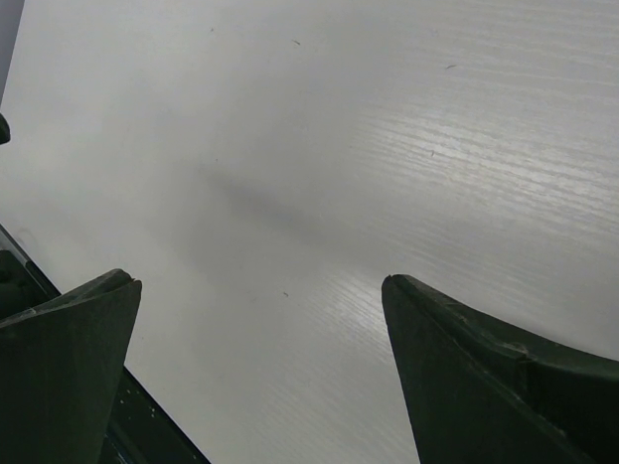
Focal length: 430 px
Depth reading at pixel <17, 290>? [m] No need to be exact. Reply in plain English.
0.46 metres.
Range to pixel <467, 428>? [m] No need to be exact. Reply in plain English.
0.09 metres, roughly.
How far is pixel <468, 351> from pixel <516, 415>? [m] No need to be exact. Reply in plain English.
I'd say 0.02 metres.
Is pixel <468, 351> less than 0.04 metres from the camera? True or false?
false
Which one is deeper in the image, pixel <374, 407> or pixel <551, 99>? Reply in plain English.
Pixel <374, 407> is further.
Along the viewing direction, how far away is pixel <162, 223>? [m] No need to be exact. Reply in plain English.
The depth is 0.36 metres.
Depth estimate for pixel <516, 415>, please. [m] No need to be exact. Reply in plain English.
Looks like 0.08 metres.
